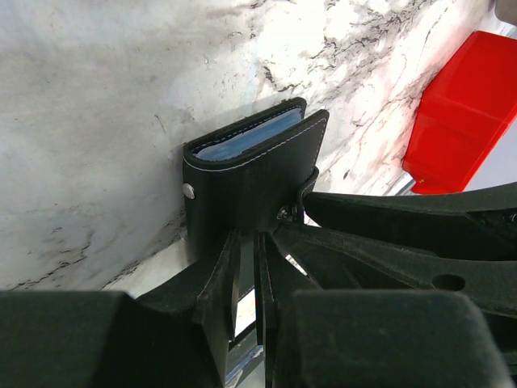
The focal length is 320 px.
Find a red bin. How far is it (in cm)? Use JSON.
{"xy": [467, 109], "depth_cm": 29.4}
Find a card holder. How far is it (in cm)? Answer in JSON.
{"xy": [246, 170], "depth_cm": 11.9}
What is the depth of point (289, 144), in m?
0.133
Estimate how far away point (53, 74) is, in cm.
7.4
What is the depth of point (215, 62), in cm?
10.7
